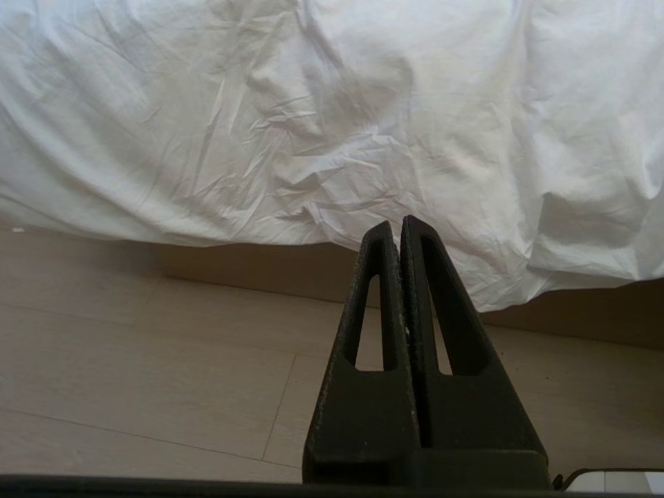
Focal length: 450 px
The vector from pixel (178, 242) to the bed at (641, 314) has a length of 0.769 m.
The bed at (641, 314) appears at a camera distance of 0.755 m.
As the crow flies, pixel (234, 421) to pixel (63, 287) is 0.509 m.
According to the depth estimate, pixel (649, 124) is 0.403 m from the camera.
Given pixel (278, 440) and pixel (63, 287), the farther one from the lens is pixel (63, 287).
